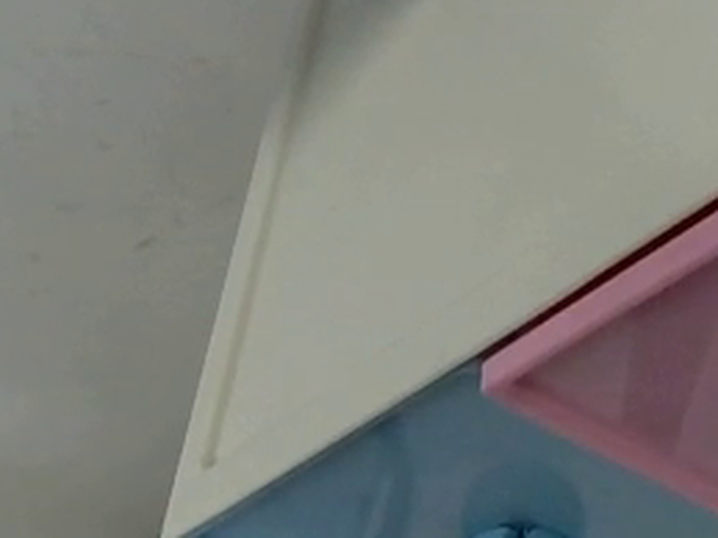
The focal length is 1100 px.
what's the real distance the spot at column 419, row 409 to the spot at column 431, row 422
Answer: 0.3 cm
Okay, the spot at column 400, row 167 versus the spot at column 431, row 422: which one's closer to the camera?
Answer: The spot at column 431, row 422
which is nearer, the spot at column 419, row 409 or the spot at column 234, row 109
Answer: The spot at column 419, row 409
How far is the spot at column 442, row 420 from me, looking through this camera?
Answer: 13.2 cm
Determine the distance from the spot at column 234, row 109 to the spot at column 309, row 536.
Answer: 31.1 cm
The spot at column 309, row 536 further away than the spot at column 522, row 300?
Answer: Yes
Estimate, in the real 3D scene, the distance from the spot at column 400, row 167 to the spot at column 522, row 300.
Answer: 5.1 cm
